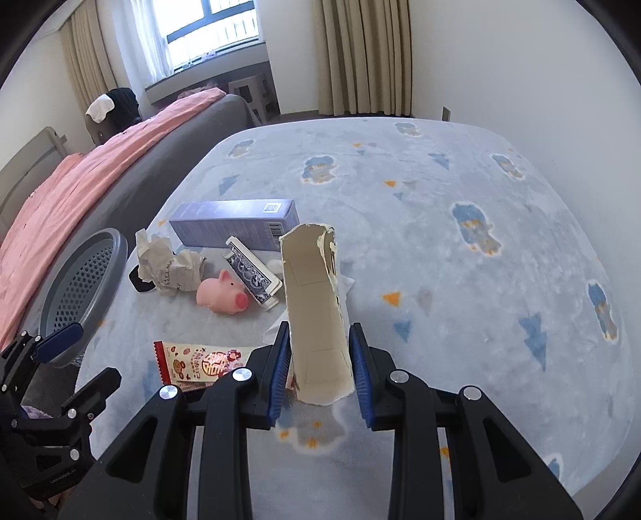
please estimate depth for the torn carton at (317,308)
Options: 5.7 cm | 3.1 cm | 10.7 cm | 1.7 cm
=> 10.7 cm
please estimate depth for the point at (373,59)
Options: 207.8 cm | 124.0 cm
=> 124.0 cm
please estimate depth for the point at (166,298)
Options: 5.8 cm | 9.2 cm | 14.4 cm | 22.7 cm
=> 22.7 cm
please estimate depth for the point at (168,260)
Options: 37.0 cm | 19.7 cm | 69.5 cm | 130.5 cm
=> 19.7 cm
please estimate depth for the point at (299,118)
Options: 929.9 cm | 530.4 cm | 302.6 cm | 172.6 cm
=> 172.6 cm
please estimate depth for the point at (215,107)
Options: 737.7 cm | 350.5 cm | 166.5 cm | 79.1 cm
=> 79.1 cm
